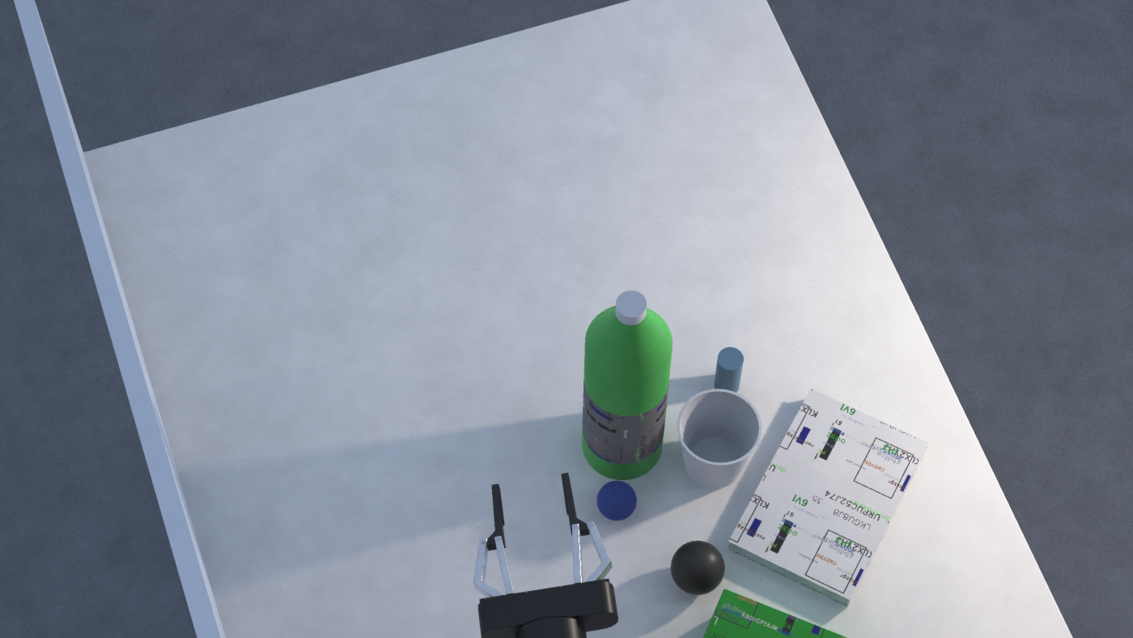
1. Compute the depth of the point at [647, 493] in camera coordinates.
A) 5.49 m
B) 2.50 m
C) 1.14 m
B
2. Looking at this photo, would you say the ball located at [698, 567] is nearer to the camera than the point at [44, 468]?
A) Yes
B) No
A
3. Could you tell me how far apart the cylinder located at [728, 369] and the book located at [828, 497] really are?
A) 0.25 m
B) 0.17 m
B
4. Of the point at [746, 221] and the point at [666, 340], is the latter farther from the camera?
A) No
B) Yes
A
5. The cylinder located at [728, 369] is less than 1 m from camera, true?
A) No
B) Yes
A
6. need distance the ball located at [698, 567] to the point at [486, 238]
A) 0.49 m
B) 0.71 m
A
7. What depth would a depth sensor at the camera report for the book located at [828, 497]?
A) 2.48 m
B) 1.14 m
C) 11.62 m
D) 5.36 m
A
